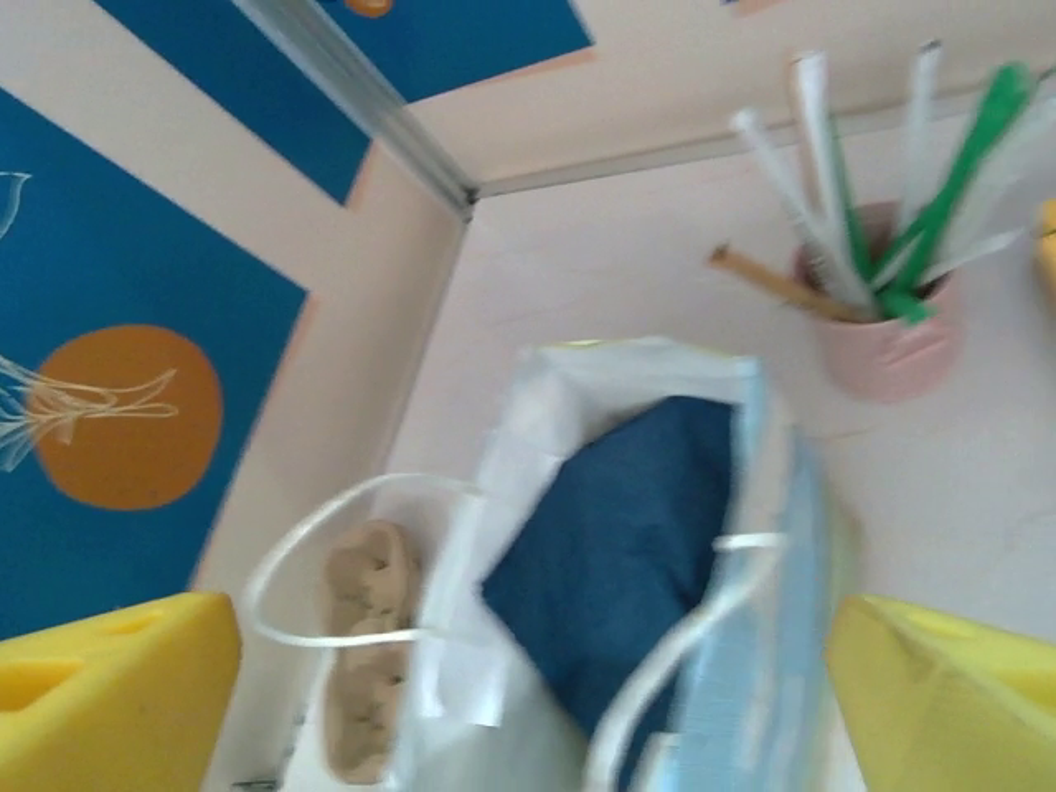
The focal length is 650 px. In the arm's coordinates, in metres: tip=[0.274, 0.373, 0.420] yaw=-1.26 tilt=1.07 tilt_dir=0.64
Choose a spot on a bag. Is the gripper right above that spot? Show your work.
Bag: at (545, 413)
Spot straight below the gripper: (868, 727)
Offset right in the image ≈ -0.094 m
Offset up in the image ≈ 0.137 m
Image right, in the arm's axes = (cos(yaw), sin(yaw)) = (cos(-1.26), sin(-1.26)) = (0.306, -0.952)
Image up, in the arm's axes = (-sin(yaw), cos(yaw)) = (0.952, 0.306)
Move = offset right × image right + offset up × image up = -0.094 × (0.306, -0.952) + 0.137 × (0.952, 0.306) = (0.102, 0.131) m
Goal = tip + move = (0.274, 0.373) + (0.102, 0.131) = (0.376, 0.504) m
Length of the move = √(0.102² + 0.131²) = 0.166 m
Lined up (within 0.02 m)? 0.166 ≥ 0.02, so no
